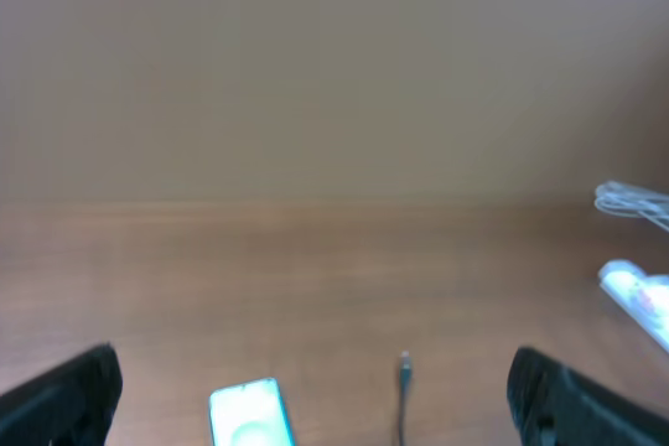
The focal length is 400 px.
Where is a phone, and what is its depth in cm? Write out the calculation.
Pixel: (249, 421)
Opposite edges: (211, 425), (285, 410)
Apparent size = √((285 − 211)² + (425 − 410)²) = 76 px
Actual size ≈ 6.9 cm
Depth = focal length × actual size ÷ apparent size = 400 × 6.9 ÷ 76 = 36.3 cm
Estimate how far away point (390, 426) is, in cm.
39.6
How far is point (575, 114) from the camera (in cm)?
68.7
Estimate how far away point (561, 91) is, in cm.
65.1
